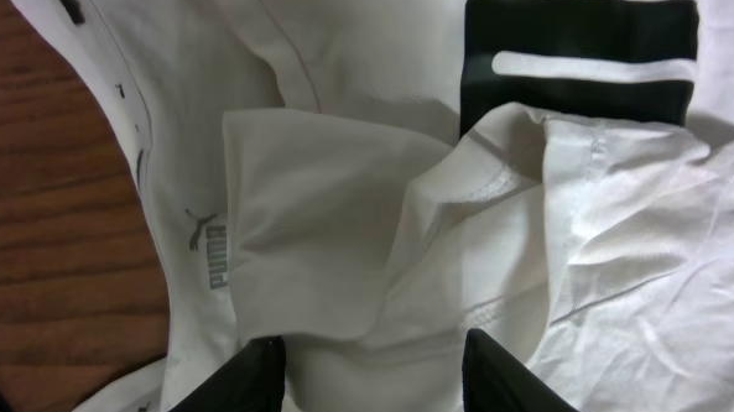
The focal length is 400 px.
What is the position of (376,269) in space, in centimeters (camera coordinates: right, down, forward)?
(0.3, 1.9, 12.0)

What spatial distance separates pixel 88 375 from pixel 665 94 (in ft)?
0.75

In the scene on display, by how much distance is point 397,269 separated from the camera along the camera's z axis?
0.12 m

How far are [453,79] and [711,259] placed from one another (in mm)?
109

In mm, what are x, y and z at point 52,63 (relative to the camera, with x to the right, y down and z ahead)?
(-102, -46, 129)

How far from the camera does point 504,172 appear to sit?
0.13 meters

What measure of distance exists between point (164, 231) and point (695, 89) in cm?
19.3

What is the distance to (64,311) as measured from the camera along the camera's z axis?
13.5cm

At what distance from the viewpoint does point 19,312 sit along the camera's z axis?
134 millimetres

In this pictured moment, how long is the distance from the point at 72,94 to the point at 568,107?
16.9cm

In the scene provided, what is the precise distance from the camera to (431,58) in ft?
0.46

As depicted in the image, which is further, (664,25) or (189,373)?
(664,25)

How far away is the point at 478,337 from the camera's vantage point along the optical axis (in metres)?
0.09

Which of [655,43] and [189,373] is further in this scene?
[655,43]

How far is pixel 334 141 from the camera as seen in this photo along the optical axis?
0.12m

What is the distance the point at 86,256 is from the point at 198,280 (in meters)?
0.04

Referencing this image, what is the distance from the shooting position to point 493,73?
0.14 meters

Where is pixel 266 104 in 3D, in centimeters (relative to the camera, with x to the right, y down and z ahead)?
(-3.4, -3.4, 13.6)

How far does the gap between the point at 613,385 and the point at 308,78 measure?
152 millimetres

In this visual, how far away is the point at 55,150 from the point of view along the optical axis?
0.13 metres
